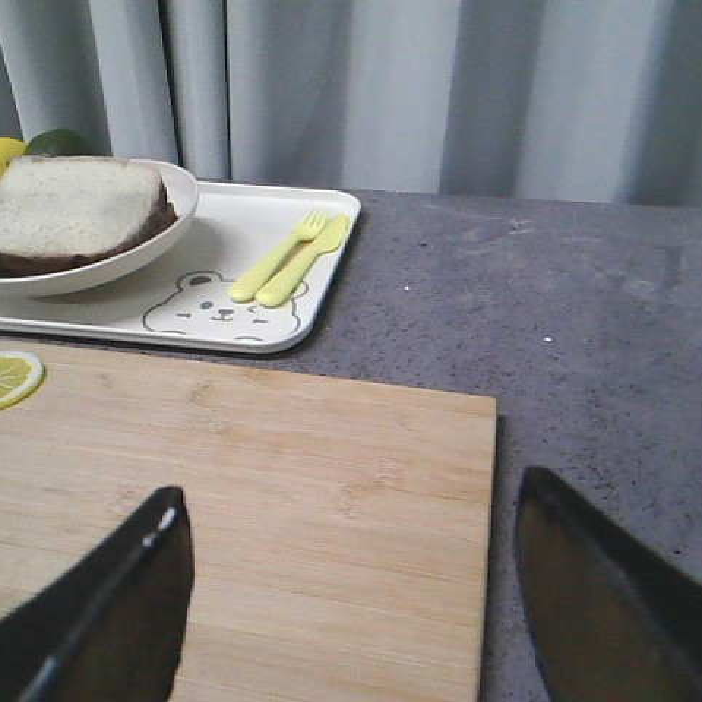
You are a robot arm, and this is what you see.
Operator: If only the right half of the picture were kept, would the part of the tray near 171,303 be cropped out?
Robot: yes
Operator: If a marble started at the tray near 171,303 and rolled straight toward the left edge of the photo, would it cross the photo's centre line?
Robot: no
